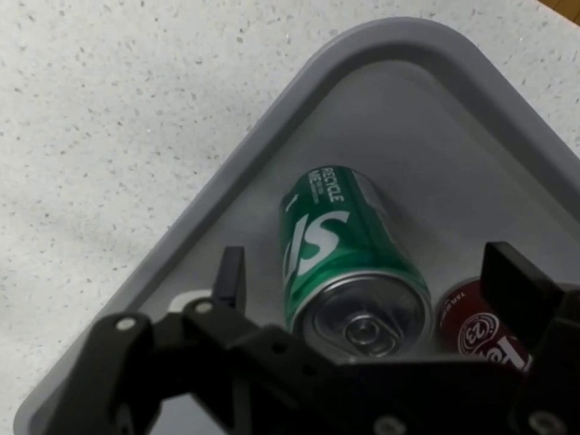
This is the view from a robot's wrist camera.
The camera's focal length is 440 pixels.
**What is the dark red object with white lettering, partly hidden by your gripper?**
It looks like a Dr Pepper soda can.

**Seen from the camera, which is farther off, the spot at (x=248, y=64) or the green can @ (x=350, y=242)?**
The spot at (x=248, y=64) is the farther one.

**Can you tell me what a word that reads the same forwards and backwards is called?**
A palindrome

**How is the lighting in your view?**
Rather dim, with soft shadows

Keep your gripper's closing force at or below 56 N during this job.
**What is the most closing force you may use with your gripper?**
56 N

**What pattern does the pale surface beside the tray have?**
It is off-white and covered in small grey speckles.

